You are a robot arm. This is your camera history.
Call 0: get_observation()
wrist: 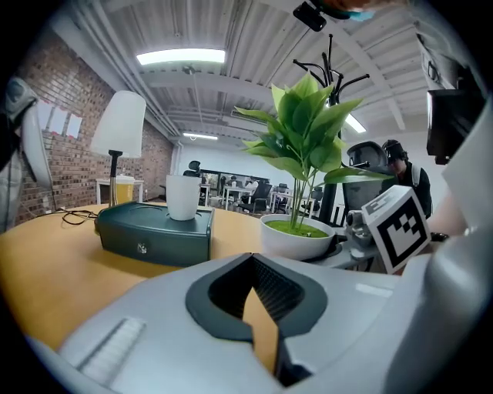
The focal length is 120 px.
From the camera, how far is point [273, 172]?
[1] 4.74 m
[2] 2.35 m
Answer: 1
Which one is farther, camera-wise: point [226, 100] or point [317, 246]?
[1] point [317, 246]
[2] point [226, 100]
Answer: 2
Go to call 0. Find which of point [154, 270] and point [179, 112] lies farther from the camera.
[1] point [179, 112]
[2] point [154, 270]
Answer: 1
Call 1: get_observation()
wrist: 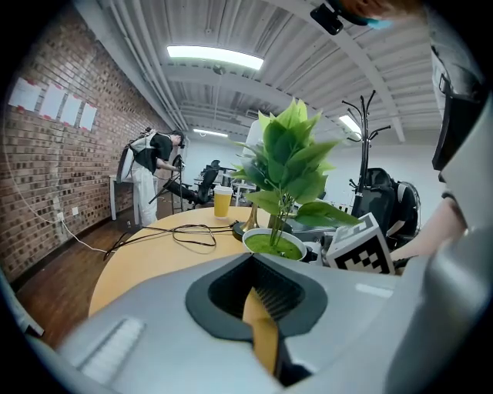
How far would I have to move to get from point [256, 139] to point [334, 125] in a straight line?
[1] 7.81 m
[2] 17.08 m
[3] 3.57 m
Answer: 3
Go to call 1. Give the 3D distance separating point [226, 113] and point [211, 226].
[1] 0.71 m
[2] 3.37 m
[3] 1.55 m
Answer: 2
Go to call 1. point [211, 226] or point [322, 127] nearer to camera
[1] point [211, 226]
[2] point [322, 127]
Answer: 1
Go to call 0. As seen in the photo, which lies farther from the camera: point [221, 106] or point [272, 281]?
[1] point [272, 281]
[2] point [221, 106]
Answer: 2
